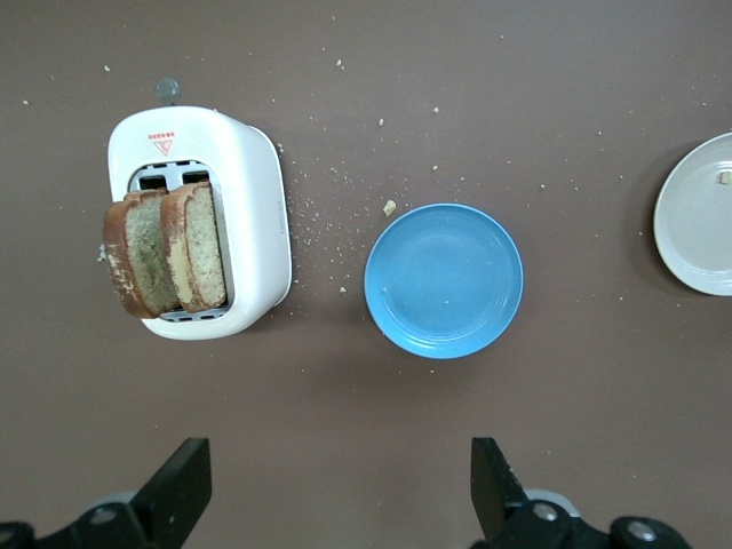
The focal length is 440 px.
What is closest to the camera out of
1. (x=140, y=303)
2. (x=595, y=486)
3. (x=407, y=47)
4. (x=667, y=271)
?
(x=140, y=303)

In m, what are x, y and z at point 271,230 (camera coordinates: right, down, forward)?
(-0.108, -0.054, 0.486)

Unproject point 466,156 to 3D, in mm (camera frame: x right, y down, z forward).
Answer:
(119, -153, 549)

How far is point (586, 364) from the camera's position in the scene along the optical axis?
0.593 m

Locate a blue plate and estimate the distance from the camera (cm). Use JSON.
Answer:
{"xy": [442, 281], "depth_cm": 57.2}

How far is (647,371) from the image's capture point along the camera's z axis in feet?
1.943

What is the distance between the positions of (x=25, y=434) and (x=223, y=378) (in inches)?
12.21

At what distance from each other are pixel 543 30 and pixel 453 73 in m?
0.116

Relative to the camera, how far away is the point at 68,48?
539mm

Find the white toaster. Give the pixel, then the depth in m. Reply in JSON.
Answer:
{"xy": [257, 195], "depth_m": 0.443}

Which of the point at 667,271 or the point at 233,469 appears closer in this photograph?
the point at 667,271

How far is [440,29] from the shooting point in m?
0.524

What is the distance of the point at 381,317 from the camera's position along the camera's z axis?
56.9 cm

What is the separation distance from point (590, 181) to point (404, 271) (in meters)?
0.258

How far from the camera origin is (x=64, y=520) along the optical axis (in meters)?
0.662

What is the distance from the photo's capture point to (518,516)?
0.103m

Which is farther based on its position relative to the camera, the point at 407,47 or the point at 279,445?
the point at 279,445

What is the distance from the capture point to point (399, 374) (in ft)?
1.981

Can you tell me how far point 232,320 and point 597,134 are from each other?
0.479 metres
